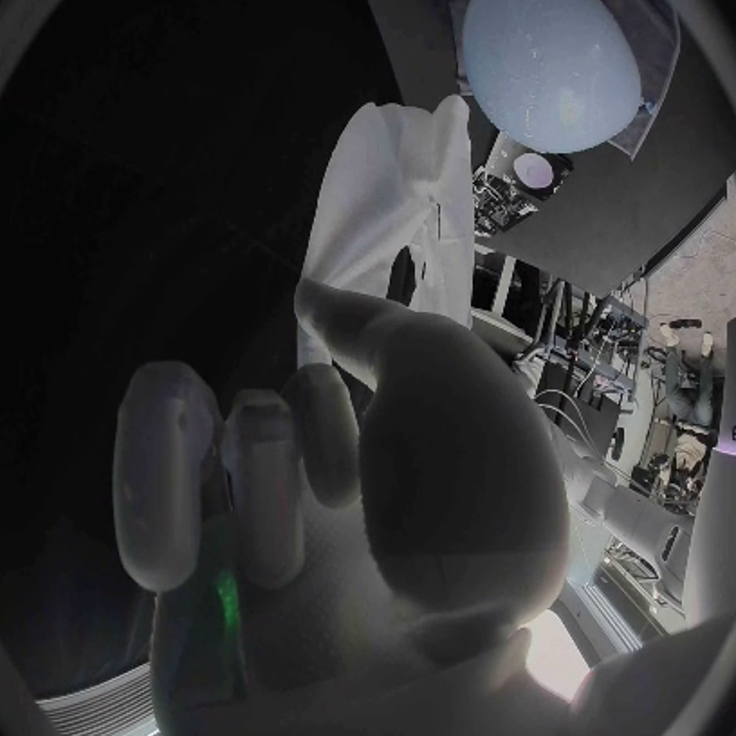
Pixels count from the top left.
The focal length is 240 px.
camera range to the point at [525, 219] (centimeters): 49.5
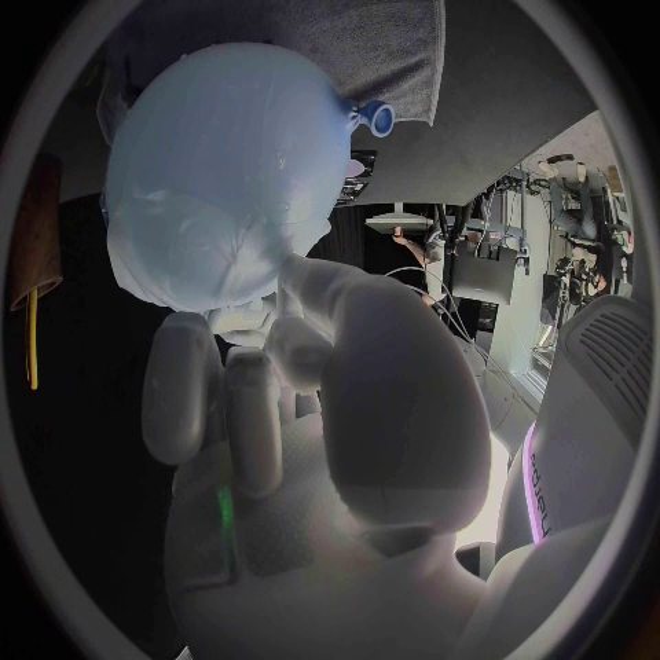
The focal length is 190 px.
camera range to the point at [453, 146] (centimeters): 18.7
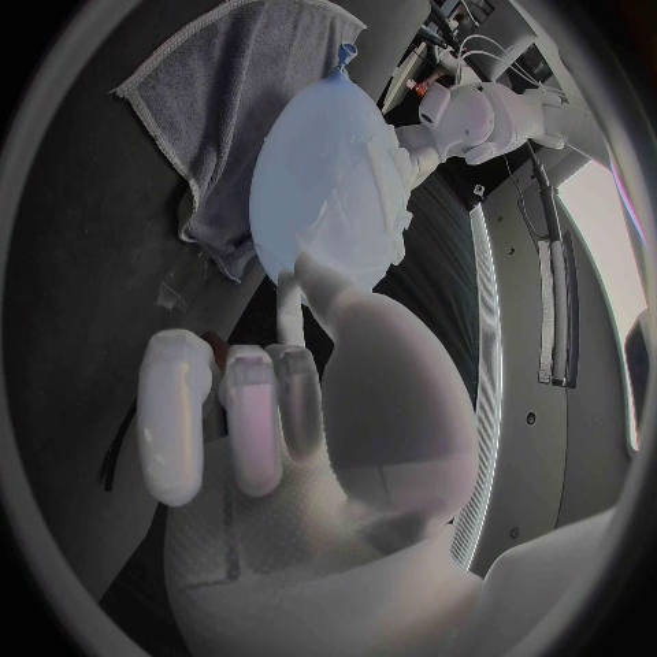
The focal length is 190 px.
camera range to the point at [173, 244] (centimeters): 11.8
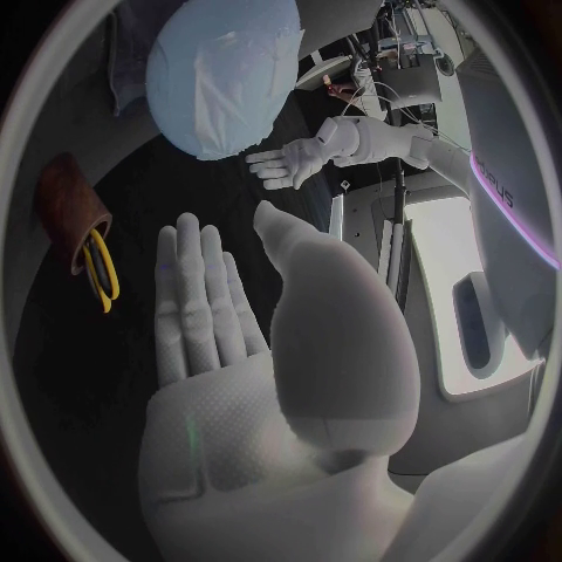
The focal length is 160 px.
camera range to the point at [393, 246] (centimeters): 54.0
